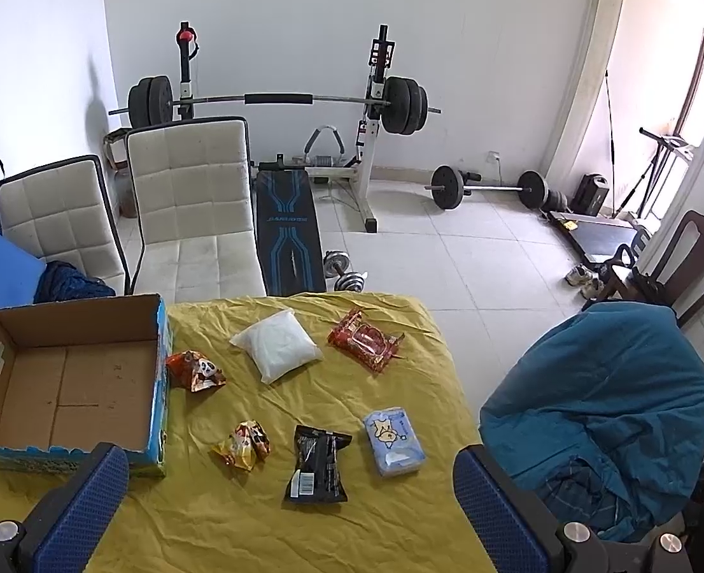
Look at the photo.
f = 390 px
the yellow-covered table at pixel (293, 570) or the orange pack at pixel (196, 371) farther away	The orange pack
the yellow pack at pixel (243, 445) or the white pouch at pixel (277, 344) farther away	The white pouch
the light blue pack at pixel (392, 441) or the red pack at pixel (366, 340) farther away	The red pack
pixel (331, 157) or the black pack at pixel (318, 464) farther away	Pixel (331, 157)
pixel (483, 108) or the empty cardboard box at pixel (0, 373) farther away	Pixel (483, 108)
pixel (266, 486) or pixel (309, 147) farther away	Pixel (309, 147)
